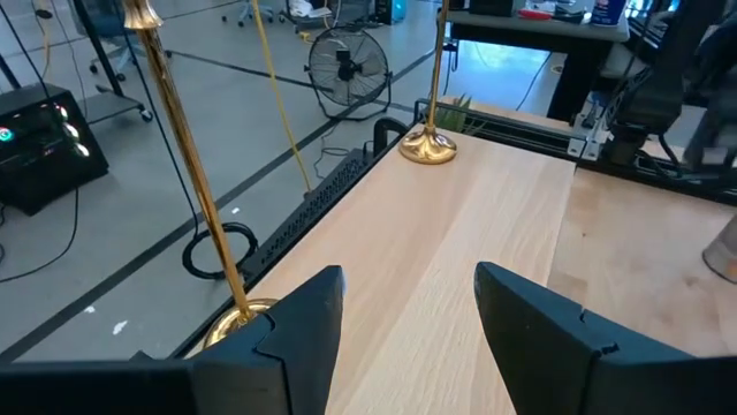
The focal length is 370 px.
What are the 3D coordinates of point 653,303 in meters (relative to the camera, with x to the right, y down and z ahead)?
(0.345, 0.113, 0.451)

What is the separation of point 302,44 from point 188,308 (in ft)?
10.758

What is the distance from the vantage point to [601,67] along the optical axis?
886 millimetres

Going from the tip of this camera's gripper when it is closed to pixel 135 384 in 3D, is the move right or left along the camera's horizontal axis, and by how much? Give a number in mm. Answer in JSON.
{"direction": "left", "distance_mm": 33}

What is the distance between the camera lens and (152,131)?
251.5 cm

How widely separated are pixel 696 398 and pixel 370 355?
213 millimetres

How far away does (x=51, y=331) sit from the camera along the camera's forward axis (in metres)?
1.364

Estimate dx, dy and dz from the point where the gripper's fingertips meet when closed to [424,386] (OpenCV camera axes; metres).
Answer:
(0.022, 0.086, 0.114)

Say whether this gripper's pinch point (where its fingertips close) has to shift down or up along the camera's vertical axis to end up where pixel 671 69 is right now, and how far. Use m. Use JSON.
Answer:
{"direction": "up", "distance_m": 0.225}

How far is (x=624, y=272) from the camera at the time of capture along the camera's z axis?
0.488 m

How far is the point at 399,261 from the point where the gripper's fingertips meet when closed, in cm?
19.6

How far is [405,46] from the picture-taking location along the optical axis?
3.931 metres

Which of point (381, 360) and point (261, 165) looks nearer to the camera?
point (381, 360)

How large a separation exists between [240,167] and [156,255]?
28.85 inches

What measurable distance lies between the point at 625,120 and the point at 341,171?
2.288 ft

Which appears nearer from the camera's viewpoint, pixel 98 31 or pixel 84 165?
pixel 84 165

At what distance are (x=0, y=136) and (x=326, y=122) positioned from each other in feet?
5.612

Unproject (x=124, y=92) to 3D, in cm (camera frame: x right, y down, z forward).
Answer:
(-191.1, -91.9, 286.0)

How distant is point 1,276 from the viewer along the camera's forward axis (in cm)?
156.8

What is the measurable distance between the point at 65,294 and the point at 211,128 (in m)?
1.421

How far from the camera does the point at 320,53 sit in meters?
2.584

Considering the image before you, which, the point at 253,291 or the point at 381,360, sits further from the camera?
the point at 253,291

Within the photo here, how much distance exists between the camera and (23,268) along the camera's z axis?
63.07 inches

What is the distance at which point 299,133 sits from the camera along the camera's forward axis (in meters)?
2.528

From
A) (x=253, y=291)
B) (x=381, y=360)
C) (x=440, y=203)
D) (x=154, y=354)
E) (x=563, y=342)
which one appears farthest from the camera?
(x=154, y=354)

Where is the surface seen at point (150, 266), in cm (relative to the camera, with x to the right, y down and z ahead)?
(-95.8, 23.9, 160.3)

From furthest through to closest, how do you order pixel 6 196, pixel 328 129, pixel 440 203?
1. pixel 328 129
2. pixel 6 196
3. pixel 440 203
